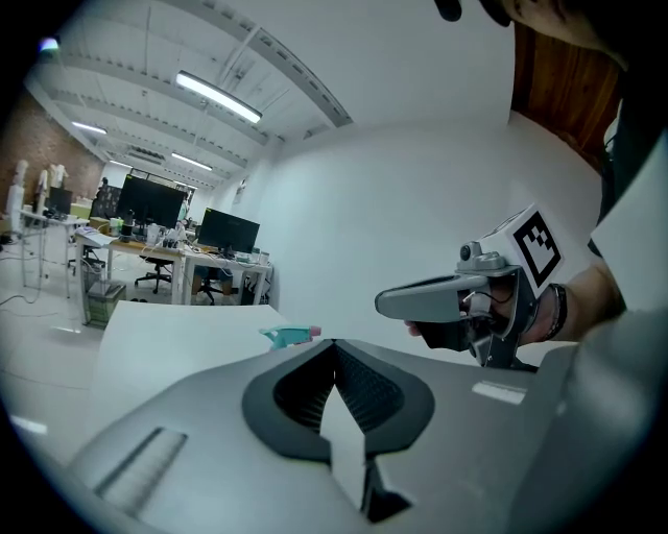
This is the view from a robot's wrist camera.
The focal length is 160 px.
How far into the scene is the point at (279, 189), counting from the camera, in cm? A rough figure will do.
approx. 217 cm

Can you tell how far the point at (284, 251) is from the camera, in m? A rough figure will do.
approx. 1.84 m

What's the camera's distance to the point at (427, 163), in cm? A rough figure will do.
approx. 101 cm

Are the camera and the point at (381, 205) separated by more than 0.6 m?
yes

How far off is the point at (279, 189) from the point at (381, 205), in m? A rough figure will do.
approx. 1.67 m

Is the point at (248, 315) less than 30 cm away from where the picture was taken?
no

